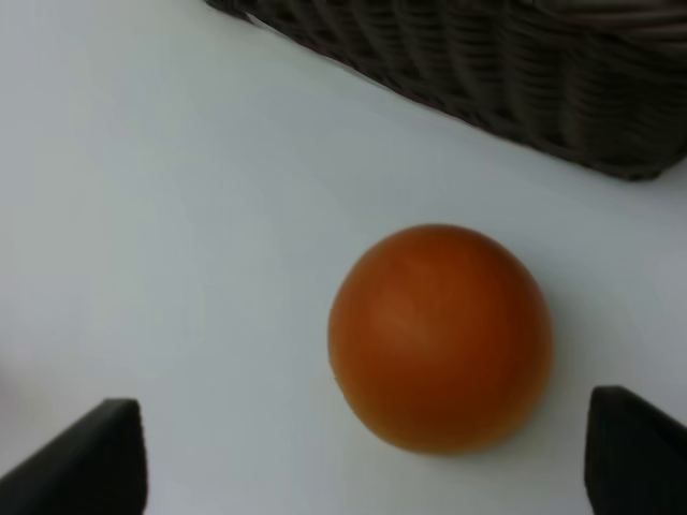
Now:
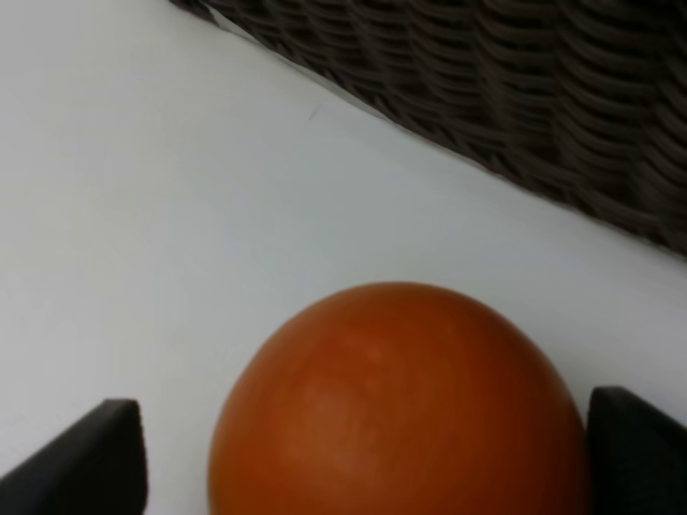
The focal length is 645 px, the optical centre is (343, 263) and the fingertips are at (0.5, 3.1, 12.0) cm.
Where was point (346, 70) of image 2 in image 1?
[359, 59]
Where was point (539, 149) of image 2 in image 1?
[501, 111]
